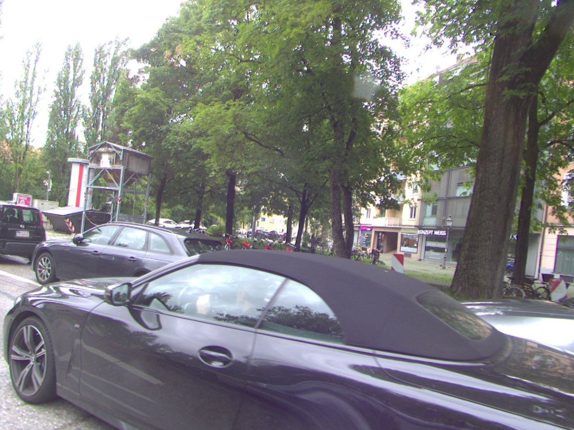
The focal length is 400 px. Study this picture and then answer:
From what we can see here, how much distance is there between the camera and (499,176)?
9.39 metres

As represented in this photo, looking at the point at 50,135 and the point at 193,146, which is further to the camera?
the point at 50,135

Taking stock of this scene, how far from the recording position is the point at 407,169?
13606 mm

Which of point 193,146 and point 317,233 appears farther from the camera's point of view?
point 317,233

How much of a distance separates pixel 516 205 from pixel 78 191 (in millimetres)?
24243

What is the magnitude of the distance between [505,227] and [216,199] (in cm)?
2405

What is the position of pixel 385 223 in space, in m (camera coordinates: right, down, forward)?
(12.00, 1.09, 50.08)

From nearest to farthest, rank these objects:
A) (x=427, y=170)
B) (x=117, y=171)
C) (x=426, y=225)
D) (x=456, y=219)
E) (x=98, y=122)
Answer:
(x=117, y=171) → (x=427, y=170) → (x=456, y=219) → (x=426, y=225) → (x=98, y=122)

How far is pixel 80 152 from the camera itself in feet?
228

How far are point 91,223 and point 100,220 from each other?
1.85 ft

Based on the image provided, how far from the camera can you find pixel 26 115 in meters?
54.1

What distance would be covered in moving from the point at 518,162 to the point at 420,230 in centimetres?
3485

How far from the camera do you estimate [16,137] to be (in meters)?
56.0

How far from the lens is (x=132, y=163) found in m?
18.1

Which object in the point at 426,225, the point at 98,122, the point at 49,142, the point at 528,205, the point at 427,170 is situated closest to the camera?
the point at 528,205

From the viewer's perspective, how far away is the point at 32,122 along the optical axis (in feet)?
185

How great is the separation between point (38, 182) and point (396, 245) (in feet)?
178

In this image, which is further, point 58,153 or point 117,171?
point 58,153

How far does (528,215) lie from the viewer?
15800 mm

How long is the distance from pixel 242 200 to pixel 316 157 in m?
25.3

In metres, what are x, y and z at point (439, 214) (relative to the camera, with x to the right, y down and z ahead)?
(14.76, -0.03, 39.99)

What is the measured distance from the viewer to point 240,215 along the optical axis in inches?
1526

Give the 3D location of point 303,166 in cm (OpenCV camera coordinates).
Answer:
(47, -132, 1162)
